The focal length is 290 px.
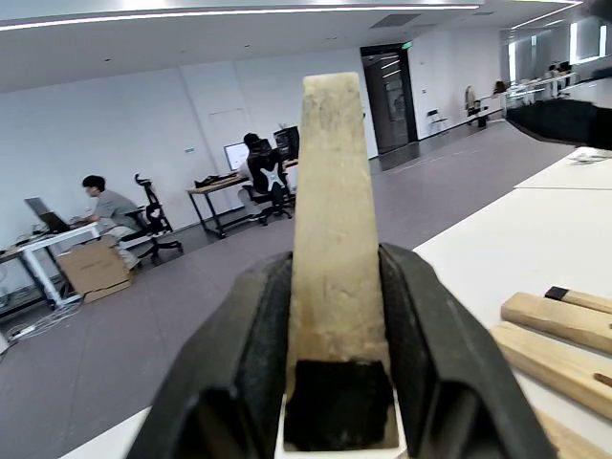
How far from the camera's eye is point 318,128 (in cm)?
11.0

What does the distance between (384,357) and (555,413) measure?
0.846 ft

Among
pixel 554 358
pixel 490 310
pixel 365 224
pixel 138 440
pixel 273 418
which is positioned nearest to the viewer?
pixel 138 440

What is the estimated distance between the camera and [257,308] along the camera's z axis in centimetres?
6.5

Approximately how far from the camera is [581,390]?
229 mm

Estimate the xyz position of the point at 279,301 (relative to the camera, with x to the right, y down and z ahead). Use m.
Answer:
(-0.010, 0.015, 0.076)

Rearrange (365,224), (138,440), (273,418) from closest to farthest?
(138,440), (273,418), (365,224)

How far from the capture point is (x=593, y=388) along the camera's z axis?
22.3 cm

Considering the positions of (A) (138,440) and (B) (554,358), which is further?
(B) (554,358)

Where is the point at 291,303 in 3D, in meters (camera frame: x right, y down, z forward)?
(-0.007, 0.017, 0.083)

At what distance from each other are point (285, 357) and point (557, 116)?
228 millimetres

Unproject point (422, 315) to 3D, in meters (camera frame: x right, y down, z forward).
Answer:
(0.022, 0.015, 0.061)

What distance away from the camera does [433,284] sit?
0.221 feet

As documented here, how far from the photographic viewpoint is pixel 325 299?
8.3 cm

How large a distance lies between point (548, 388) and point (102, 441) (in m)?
0.474

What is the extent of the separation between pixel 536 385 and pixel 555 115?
226 mm

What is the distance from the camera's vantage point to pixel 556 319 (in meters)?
0.295

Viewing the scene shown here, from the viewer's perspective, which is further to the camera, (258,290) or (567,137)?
(567,137)

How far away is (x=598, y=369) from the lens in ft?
0.781

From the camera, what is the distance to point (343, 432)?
72mm

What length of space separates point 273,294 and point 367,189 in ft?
0.165

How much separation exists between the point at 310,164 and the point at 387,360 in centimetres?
6.9

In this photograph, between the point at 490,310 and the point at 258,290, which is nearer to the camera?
the point at 258,290
